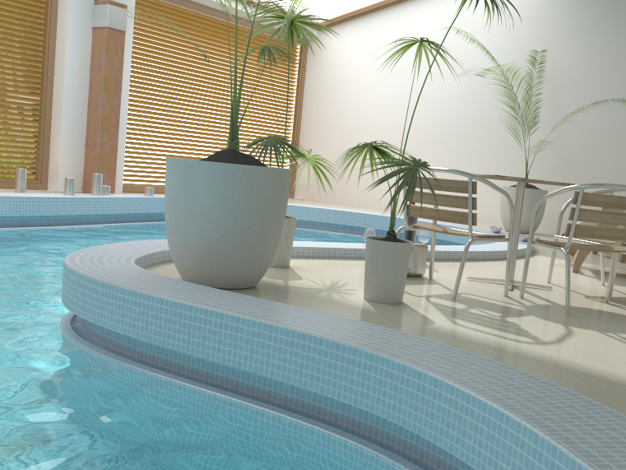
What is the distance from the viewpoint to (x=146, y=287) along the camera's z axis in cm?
319

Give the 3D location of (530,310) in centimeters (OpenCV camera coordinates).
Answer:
(120, 42, 398)

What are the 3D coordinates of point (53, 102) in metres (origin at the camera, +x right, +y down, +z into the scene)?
(-3.37, -1.73, 9.62)

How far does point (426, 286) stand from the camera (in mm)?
4524

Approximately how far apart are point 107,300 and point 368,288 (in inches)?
52.3

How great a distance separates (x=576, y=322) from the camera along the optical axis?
3755mm

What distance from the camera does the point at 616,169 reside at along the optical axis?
34.7ft

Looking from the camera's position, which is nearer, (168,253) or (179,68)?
(168,253)

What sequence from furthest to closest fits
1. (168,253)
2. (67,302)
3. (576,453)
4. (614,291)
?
(614,291), (168,253), (67,302), (576,453)

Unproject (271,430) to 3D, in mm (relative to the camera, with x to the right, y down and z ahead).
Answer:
(-147, 684, 2560)

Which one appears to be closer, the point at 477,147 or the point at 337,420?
the point at 337,420

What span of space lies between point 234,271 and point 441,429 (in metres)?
1.76

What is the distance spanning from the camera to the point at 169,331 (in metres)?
3.01

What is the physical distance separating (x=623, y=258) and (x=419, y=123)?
574cm

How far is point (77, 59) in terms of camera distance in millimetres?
9598

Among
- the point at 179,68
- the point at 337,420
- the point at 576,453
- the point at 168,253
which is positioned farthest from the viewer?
the point at 179,68

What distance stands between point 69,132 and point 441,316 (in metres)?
7.38

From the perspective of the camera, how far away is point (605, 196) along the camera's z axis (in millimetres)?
3973

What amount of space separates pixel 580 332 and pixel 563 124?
8.21 metres

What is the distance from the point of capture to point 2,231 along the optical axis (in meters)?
7.21

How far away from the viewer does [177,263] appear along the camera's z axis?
379 centimetres

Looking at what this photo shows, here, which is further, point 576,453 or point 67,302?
point 67,302

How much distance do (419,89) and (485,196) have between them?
2.21 m
